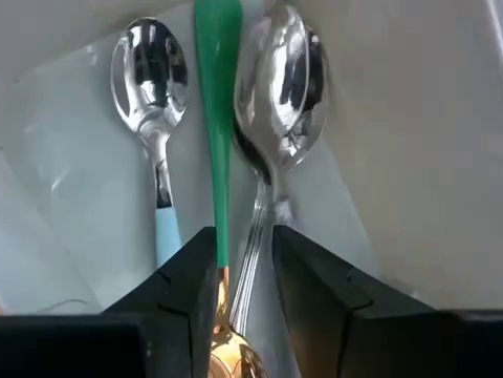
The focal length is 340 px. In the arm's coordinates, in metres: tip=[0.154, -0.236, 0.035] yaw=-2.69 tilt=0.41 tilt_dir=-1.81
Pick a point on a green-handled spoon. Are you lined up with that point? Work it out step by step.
Green-handled spoon: at (220, 125)
Where the gripper would land: (217, 225)
Offset right in the picture ≈ -0.001 m
Offset up in the picture ≈ 0.044 m
Picture right, in the arm's axes = (cos(yaw), sin(yaw)) = (cos(-2.69), sin(-2.69)) = (-0.900, -0.436)
Picture up, in the arm's axes = (-sin(yaw), cos(yaw)) = (0.436, -0.900)
Move = offset right · picture right + offset up · picture up = -0.001 · (-0.900, -0.436) + 0.044 · (0.436, -0.900) = (0.020, -0.039) m
New position = tip + move = (0.154, -0.236) + (0.020, -0.039) = (0.174, -0.275) m
Length of the move = √(0.020² + (-0.039)²) = 0.044 m
Lined up (within 0.02 m)? 0.044 ≥ 0.02, so no
